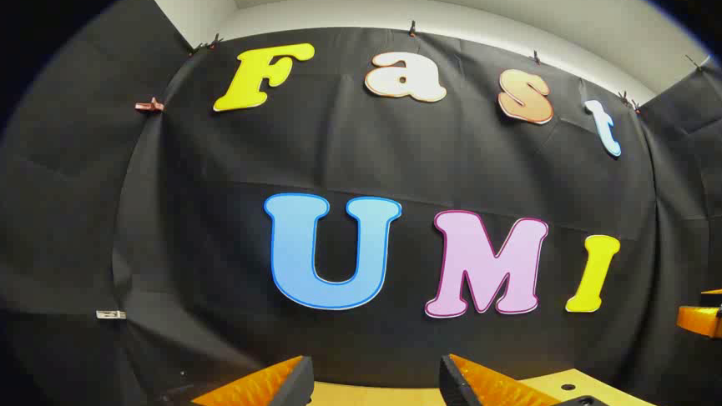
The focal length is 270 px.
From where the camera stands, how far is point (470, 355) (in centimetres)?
61.5

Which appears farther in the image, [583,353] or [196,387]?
[583,353]

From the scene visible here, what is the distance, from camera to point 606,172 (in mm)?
652

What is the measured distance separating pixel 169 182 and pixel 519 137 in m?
1.059

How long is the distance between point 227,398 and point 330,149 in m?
0.657

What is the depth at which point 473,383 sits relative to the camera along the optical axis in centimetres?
8.8

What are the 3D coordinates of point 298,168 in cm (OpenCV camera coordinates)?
(-16.0, -10.2, 67.3)

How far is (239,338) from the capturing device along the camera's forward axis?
62.8 cm

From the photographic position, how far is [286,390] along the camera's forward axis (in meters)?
0.091

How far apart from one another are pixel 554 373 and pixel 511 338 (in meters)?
0.372

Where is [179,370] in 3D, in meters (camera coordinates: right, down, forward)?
(-0.573, 0.529, 0.511)

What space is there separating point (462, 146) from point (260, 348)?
0.870 metres

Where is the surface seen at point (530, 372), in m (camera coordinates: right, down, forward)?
(0.575, 0.639, 0.605)

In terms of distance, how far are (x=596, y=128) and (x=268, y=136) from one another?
3.687ft

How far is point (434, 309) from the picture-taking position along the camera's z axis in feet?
2.028

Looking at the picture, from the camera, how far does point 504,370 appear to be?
2.002ft

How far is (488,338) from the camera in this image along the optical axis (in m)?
0.615

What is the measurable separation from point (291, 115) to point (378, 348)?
2.505ft

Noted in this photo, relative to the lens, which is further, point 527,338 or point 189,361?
point 527,338

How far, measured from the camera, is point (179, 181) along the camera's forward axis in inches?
26.30
